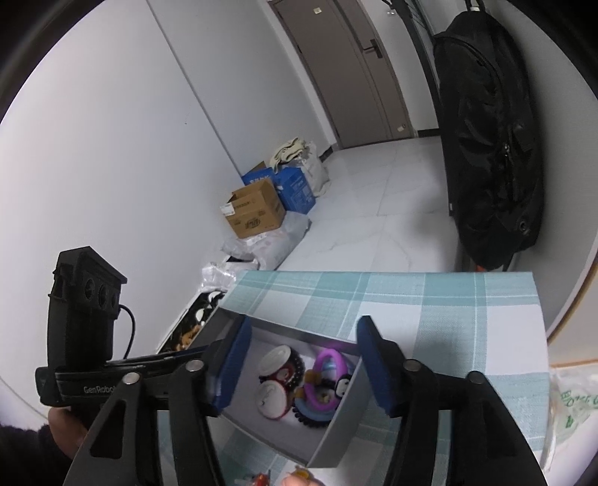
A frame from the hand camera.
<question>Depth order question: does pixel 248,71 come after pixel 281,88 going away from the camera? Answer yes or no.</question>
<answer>No</answer>
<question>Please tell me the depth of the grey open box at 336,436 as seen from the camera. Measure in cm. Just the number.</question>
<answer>12.0</answer>
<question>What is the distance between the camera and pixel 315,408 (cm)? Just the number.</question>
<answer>16.3</answer>
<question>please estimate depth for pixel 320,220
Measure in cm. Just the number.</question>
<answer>130.4</answer>
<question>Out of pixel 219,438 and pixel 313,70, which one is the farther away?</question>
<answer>pixel 313,70</answer>
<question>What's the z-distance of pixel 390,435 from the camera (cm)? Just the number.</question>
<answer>13.6</answer>
